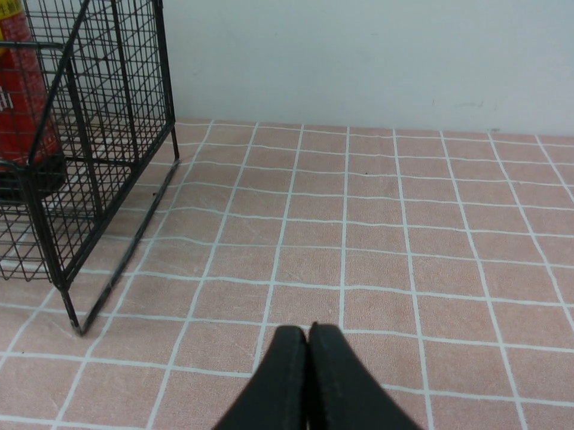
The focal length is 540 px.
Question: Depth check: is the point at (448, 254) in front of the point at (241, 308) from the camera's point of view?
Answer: No

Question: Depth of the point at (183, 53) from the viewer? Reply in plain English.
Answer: Looks like 62.8 centimetres.

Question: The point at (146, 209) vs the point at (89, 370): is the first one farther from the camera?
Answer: Yes

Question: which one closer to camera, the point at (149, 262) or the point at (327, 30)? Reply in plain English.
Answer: The point at (149, 262) is closer.

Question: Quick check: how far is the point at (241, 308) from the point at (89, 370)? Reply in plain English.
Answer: That's roughly 10.8 centimetres.

